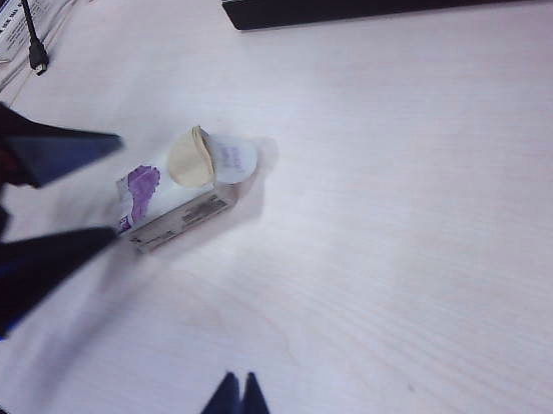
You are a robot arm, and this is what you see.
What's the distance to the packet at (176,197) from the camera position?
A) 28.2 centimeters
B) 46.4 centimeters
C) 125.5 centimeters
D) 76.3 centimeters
A)
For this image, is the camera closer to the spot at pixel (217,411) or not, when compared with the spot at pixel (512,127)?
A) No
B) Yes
B)
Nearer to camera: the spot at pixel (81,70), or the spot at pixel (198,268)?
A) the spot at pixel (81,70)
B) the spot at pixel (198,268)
B)
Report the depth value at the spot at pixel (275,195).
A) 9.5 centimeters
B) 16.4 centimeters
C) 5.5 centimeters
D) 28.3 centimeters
D)
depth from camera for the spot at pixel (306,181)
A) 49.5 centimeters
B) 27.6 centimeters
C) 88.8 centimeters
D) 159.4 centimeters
B)
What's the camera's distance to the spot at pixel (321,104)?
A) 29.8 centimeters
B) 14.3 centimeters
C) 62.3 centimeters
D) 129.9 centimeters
A)
